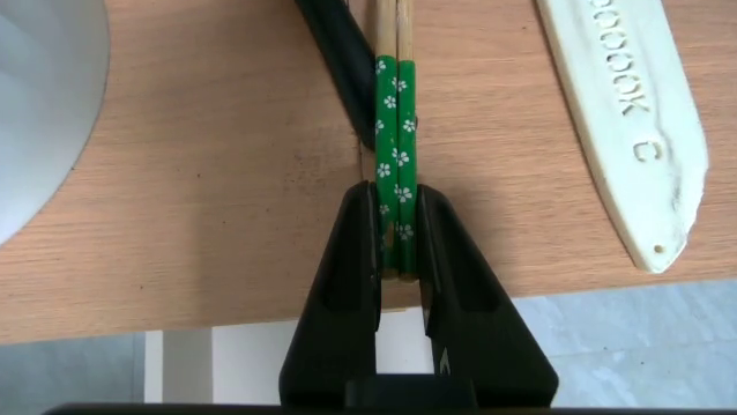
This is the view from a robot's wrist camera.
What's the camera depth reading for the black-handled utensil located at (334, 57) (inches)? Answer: 5.2 in
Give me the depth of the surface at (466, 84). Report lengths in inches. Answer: 5.6 in
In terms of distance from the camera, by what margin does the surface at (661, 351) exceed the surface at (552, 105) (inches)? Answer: 29.6 in
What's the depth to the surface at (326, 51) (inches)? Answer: 5.2 in
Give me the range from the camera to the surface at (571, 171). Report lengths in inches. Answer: 5.3 in
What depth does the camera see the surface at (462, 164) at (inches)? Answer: 5.3 in
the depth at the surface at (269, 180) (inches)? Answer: 5.1 in
